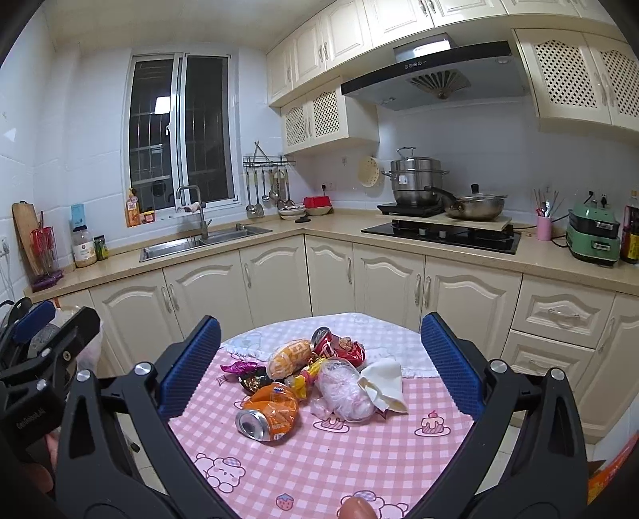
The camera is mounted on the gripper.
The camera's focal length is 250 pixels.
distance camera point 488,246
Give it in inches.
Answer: 31.8 in
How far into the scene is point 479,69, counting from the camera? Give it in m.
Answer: 0.660 m
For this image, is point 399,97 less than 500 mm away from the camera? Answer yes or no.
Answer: No
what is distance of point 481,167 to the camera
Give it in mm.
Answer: 1100 mm
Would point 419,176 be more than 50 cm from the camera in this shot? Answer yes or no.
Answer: Yes
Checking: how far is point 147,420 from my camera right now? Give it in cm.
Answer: 4.2 cm
